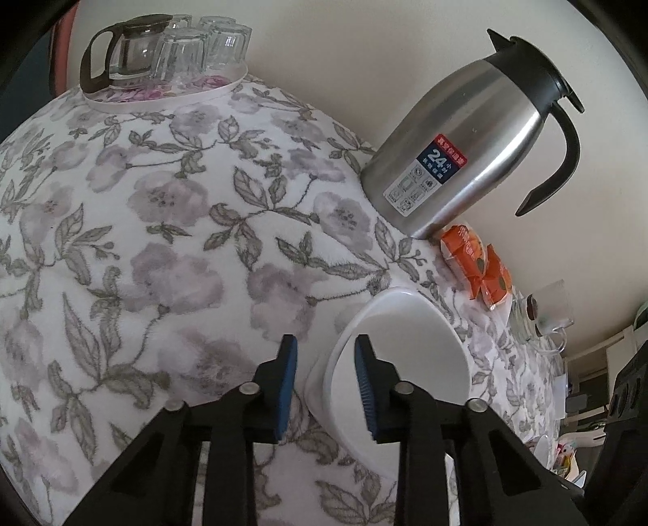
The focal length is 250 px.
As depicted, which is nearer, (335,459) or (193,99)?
(335,459)

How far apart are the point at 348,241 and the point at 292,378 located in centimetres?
15.6

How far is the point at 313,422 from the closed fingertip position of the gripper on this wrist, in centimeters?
6.6

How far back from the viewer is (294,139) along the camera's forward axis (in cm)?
26.3

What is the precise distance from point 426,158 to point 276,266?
0.17 m

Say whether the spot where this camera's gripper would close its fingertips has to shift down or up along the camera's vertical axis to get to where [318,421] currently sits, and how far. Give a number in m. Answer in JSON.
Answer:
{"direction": "down", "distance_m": 0.062}

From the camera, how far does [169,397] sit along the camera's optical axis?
0.379ft

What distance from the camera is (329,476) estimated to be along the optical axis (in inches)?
5.26

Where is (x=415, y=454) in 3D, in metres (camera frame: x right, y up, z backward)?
(0.024, -0.046, -0.049)

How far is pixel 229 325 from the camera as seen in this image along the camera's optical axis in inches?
5.97

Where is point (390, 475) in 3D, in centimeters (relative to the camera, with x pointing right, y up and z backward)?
(3.4, -9.9, -9.2)

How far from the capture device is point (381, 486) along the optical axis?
0.14 metres

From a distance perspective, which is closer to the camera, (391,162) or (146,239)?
(146,239)

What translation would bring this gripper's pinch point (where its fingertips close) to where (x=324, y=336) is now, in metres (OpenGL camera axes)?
(0.001, -0.008, -0.048)

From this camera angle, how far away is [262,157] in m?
0.23

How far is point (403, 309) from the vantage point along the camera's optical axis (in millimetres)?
159

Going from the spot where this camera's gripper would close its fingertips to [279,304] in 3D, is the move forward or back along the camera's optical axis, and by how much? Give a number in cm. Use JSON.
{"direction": "forward", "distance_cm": 4.3}

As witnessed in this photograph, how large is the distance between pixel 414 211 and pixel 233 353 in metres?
0.22

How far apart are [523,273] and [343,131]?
443 mm

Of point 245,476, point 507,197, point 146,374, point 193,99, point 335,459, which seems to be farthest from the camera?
point 507,197

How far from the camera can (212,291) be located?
0.510 ft

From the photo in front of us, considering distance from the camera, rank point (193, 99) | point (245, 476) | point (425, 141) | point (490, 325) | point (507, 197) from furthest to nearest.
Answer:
point (507, 197) > point (490, 325) > point (193, 99) > point (425, 141) > point (245, 476)

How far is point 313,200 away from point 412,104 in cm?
23.7

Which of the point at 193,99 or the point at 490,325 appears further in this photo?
the point at 490,325

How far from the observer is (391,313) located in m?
0.16

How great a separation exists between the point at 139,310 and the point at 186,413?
10.0 centimetres

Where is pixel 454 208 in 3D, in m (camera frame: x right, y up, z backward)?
(0.143, 0.076, -0.236)
